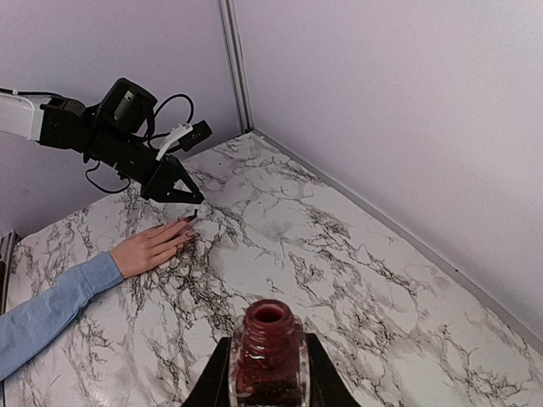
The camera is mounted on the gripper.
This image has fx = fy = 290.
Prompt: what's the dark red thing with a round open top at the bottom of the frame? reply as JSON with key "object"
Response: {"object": "bottle"}

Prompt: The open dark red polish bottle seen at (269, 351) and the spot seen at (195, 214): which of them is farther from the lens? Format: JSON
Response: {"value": "spot seen at (195, 214)"}

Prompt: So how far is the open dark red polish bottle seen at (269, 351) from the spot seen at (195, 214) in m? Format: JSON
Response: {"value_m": 0.486}

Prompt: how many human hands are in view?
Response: just one

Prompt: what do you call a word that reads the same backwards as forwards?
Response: a palindrome

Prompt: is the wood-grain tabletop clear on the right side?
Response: The right side is clear, but the tabletop has a white and grey marble pattern, not wood grain.

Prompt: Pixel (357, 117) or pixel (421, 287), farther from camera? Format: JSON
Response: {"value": "pixel (357, 117)"}

